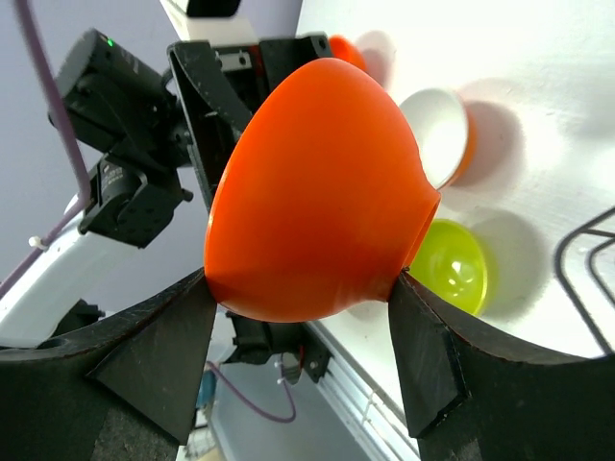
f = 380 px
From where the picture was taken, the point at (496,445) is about 2.5 inches away.
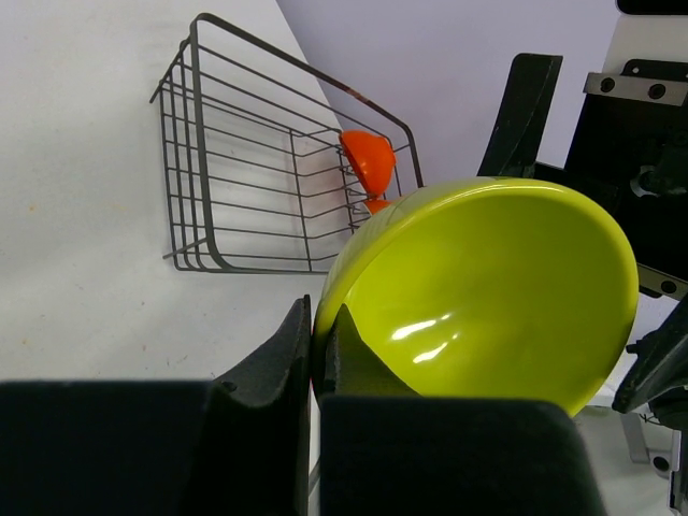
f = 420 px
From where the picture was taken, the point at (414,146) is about 27.1 inches away.
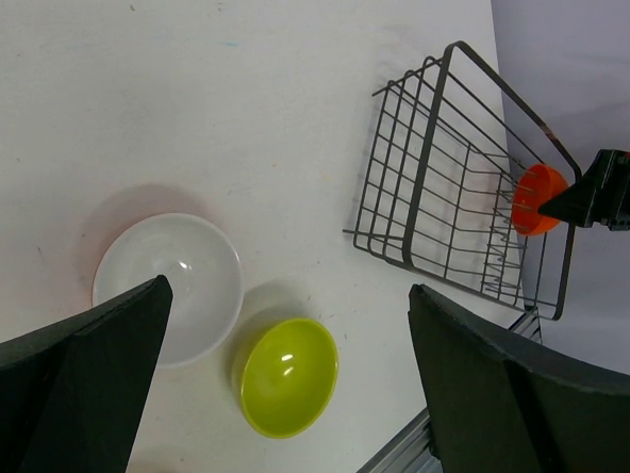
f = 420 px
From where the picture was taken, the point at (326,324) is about 19.0 inches away.
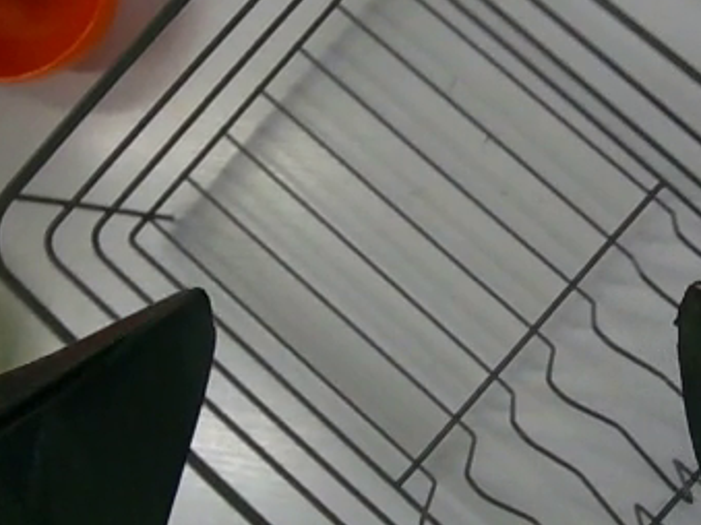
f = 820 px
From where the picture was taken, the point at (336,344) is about 17.5 inches away.
